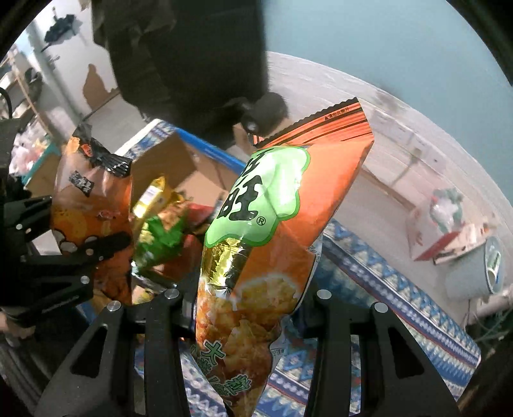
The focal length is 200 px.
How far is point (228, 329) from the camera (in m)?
0.064
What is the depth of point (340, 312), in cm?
6.4
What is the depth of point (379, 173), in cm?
72.1
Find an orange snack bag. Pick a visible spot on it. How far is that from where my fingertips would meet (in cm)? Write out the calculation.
Where the fingertips would meet: at (250, 262), depth ≈ 12.9 cm
Orange snack bag: at (262, 246), depth ≈ 6.8 cm
Ahead = object depth - fingertip depth = 6.8 - 12.9 = -6.1 cm
Right of the fingertips ≈ 0.4 cm
Down from the fingertips ≈ -2.3 cm
Distance = √(ahead² + right² + down²) = √((-6.1)² + 0.4² + (-2.3)²) = 6.5 cm
